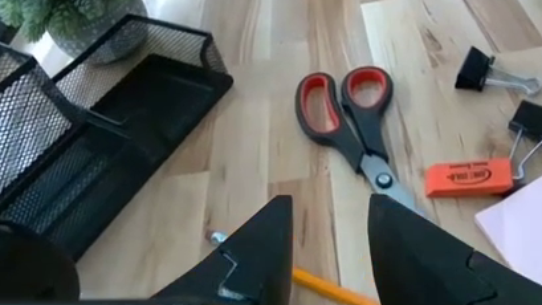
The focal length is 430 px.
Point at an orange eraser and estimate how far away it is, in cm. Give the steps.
Location: (475, 178)
Edges: (426, 181), (512, 175)
Span in the image = √((512 − 426)² + (181 − 175)²) = 86 px
Real span ≈ 4.8 cm
Depth = focal length × real span ÷ span in the image = 430 × 4.8 ÷ 86 = 24.0 cm
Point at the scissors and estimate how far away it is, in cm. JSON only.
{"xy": [359, 145], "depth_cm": 28.9}
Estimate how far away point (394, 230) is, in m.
0.084
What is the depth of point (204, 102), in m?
0.351
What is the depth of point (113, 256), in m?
0.284
